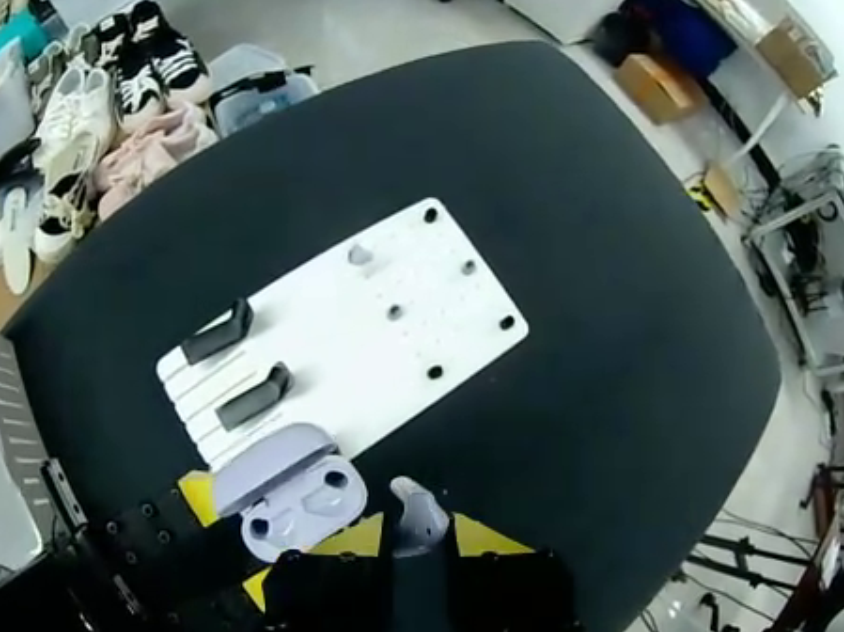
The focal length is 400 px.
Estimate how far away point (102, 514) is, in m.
0.264
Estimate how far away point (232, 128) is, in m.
0.926
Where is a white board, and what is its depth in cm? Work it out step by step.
Position in the image: (359, 356)
Opposite edges: (288, 276), (392, 431)
Size in the image = √((392 − 288)² + (431 − 276)²) = 187 px
True size ≈ 15.8 cm
Distance = focal length × true size / size in the image = 400 × 15.8 / 187 = 33.8 cm
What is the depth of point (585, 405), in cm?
36.2
